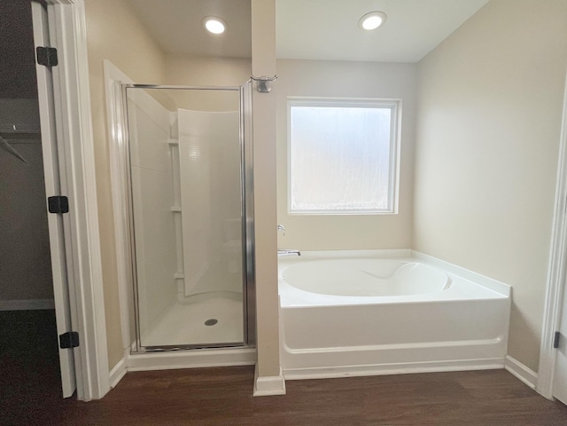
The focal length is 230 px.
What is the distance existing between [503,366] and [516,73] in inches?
72.8

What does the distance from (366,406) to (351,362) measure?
0.77 ft

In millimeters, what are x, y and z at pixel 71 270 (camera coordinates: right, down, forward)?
(-1086, 292, 1158)

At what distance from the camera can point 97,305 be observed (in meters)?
1.21

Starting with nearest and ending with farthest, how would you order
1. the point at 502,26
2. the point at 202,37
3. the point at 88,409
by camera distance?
the point at 88,409 < the point at 502,26 < the point at 202,37

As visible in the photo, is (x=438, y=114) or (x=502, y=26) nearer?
(x=502, y=26)

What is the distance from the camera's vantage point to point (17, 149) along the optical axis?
85.8 inches

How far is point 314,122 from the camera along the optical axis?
7.68 feet

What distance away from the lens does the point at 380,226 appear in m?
2.38

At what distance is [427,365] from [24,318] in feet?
11.2

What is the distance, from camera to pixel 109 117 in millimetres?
1342

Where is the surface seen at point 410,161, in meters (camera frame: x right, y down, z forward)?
(1.32, -0.53, 2.35)

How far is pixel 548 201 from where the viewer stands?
1.24 meters

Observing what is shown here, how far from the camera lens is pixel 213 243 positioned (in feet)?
6.91

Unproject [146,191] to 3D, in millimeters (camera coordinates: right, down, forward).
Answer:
(-1033, -164, 1708)

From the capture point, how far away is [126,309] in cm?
147

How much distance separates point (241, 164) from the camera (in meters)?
1.49

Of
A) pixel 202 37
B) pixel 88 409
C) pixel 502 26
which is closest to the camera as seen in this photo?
pixel 88 409

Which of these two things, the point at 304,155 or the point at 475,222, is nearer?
the point at 475,222

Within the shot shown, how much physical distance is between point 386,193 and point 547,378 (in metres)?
1.68

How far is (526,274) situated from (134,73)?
2891mm

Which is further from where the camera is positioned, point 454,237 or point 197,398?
point 454,237

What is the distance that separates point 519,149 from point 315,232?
1.58m
